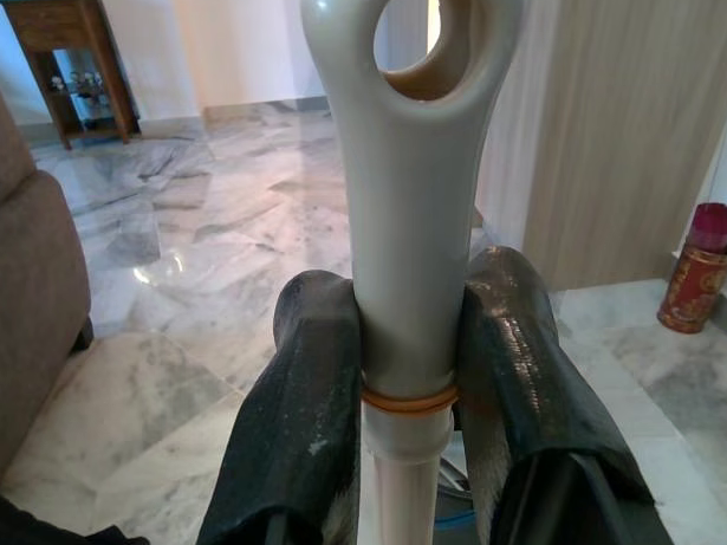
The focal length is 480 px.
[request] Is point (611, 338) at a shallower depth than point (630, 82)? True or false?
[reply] False
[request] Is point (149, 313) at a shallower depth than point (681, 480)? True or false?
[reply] False
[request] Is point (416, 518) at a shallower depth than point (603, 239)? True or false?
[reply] True
